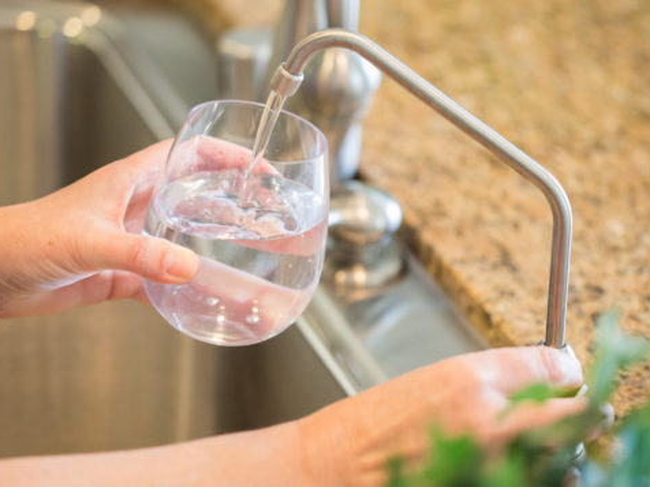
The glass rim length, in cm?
It comes to about 6.3 cm.
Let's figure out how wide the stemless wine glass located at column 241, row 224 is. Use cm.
8.4 cm
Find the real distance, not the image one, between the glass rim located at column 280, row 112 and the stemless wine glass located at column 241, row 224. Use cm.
Straight line: 5.8 cm.
